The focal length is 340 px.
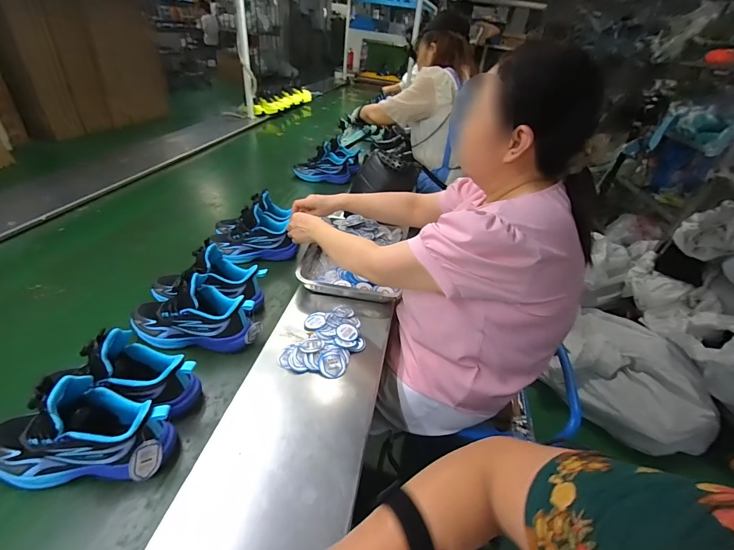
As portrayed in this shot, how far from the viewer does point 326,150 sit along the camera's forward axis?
4.408 feet

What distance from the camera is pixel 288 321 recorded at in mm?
744

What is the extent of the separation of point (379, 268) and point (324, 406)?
0.264m

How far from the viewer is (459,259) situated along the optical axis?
0.562 meters

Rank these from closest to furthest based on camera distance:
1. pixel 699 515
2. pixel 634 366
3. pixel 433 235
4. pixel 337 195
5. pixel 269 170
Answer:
pixel 699 515
pixel 433 235
pixel 337 195
pixel 634 366
pixel 269 170

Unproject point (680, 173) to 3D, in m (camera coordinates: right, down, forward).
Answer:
(1.715, -0.557, 1.866)

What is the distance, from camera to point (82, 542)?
42.5 centimetres

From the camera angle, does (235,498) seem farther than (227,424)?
No

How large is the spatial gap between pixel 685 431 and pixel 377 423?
115.1 cm

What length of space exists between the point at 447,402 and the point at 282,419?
0.333 m

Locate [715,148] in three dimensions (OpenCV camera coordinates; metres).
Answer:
(1.472, -0.532, 1.439)

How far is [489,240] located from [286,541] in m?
0.490

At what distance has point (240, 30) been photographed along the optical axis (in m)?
1.701

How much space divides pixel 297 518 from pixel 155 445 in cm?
22.2

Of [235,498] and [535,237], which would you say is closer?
[235,498]

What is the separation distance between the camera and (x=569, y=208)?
54.8cm

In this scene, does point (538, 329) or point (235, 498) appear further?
point (538, 329)

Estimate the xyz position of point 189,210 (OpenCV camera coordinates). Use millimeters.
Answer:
(-803, -293, 1542)

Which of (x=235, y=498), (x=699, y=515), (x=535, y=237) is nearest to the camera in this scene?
(x=699, y=515)

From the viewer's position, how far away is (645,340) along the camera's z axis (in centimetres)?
142.0

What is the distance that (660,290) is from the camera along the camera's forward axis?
1578 millimetres

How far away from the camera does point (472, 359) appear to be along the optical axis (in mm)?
658

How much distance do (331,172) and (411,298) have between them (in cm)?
83.4
